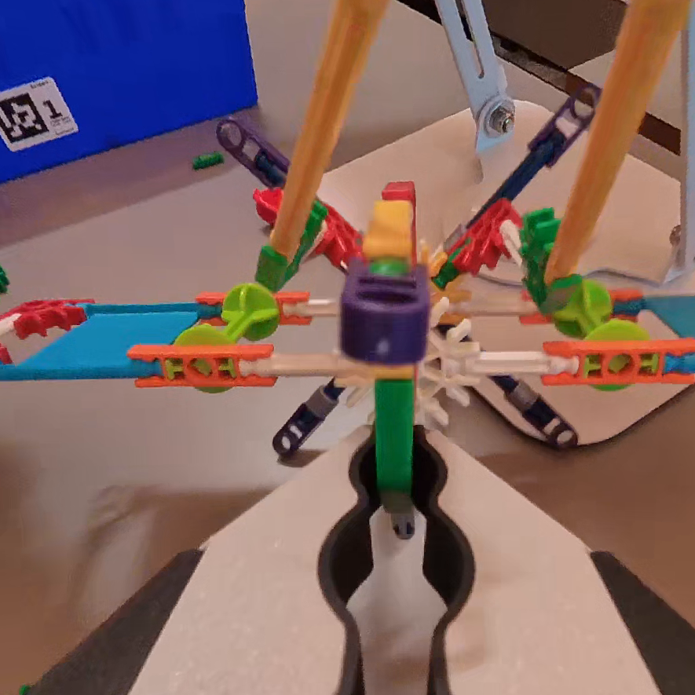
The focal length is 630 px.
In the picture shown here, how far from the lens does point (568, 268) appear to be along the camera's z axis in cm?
13.9

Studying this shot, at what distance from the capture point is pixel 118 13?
39.4cm

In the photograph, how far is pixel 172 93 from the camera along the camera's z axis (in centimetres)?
43.3

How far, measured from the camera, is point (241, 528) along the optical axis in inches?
3.77

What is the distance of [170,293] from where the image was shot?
13.10 inches

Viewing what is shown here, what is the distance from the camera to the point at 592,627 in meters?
0.07

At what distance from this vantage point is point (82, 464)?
0.26 m

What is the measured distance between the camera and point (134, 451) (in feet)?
0.86

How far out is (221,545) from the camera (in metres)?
0.09
